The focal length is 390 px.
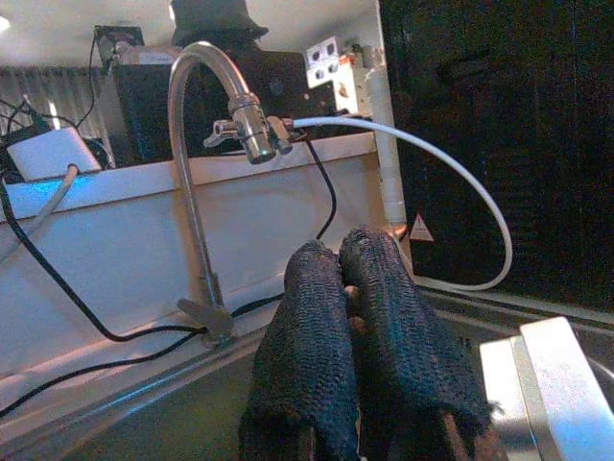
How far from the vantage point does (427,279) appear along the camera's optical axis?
22.65 inches

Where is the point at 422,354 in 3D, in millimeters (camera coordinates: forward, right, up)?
(60, 18, -19)

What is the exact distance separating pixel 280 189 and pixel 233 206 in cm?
8.1

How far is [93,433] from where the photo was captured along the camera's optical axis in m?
0.372

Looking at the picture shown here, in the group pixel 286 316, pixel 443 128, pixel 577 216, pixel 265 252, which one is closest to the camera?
pixel 286 316

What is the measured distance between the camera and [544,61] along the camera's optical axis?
390mm

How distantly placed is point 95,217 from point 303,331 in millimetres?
453

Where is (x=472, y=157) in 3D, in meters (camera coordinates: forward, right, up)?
(0.477, 0.201, 0.096)

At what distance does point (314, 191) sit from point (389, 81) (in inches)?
7.89

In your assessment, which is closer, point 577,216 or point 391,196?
point 577,216

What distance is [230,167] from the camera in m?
0.510

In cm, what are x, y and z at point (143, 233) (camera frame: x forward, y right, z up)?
(47.9, -20.6, 0.1)

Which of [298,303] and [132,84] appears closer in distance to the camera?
[298,303]

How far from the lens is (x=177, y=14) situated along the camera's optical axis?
630 millimetres

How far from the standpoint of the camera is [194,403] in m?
0.413

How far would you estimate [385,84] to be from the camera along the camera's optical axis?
0.553m

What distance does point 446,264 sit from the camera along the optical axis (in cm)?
54.6

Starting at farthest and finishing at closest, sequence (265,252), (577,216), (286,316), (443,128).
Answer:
(265,252)
(443,128)
(577,216)
(286,316)

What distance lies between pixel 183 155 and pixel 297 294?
0.413 meters

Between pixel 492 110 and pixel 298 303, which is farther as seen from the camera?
pixel 492 110

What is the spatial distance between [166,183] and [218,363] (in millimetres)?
223

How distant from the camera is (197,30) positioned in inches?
24.07

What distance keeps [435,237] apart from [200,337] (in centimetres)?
34.4
